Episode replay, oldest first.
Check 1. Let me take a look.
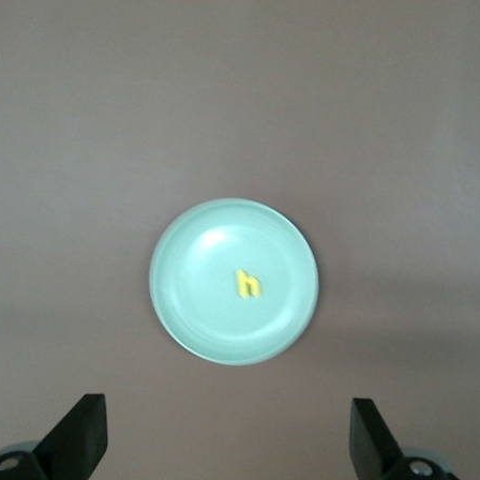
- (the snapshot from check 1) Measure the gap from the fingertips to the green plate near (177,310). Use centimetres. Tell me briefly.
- About 36.7 cm straight-line.
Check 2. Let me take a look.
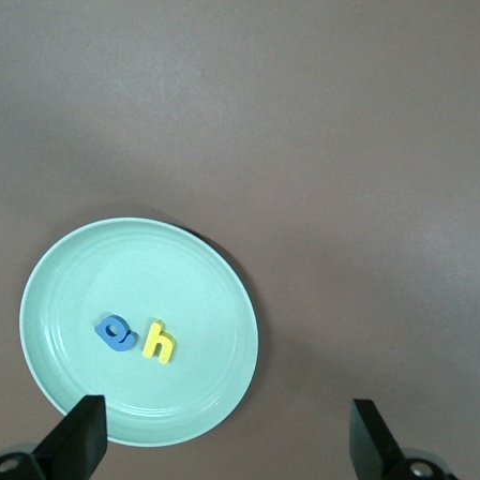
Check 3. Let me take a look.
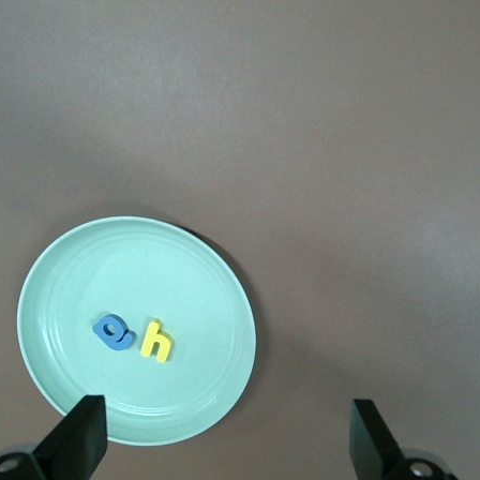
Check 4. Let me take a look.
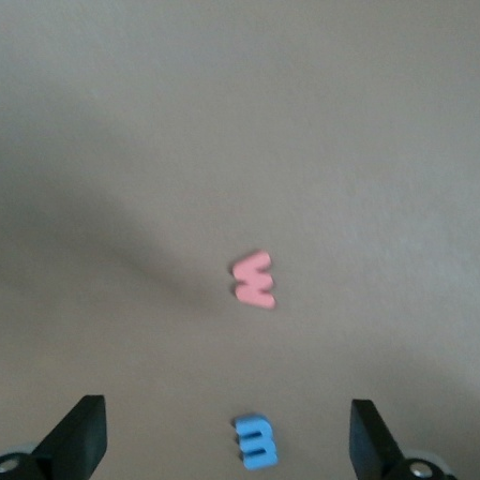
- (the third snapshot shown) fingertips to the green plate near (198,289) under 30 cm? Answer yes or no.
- yes
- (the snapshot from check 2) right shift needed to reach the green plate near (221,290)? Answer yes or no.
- no
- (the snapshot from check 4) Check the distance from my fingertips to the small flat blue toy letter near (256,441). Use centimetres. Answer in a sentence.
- I estimate 13.6 cm.
